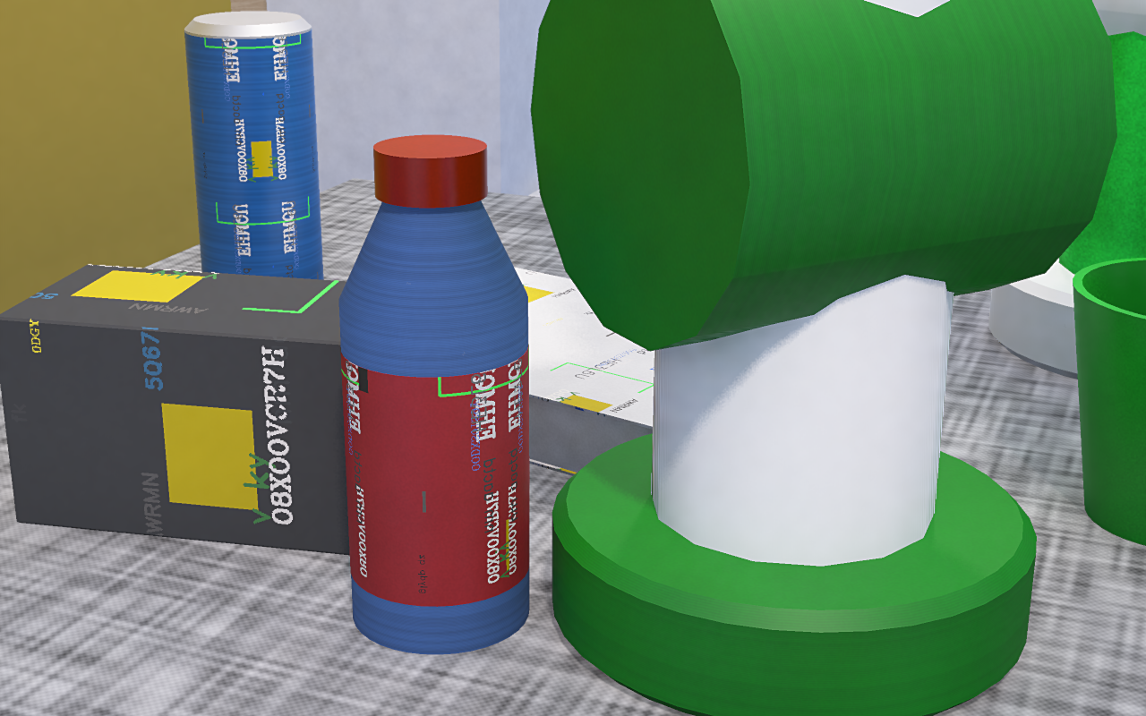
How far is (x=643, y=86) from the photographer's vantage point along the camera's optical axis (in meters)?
0.390

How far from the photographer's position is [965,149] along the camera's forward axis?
385 mm

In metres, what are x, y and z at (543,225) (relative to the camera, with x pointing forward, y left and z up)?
(0.889, 0.016, 0.072)

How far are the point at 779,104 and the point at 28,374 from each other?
0.270 m

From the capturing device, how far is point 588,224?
424mm

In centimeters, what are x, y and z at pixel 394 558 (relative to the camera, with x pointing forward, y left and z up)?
(44.2, 4.9, -5.4)

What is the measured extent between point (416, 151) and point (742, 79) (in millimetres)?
103

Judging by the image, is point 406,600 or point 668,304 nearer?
point 668,304

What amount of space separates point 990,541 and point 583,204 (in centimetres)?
14.3

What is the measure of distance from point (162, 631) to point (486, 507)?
103 mm

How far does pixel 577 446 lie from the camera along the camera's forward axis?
563 mm

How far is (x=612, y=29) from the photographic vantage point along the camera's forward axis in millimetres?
398

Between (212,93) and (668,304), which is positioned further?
(212,93)

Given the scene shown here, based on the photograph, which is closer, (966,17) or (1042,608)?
(966,17)

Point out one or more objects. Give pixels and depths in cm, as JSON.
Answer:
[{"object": "can", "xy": [255, 143], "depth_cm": 67.8}, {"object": "bottle", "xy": [436, 408], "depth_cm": 42.5}]

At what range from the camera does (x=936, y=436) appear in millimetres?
440

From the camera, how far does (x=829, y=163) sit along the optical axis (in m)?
0.367

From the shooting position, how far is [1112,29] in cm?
64.1
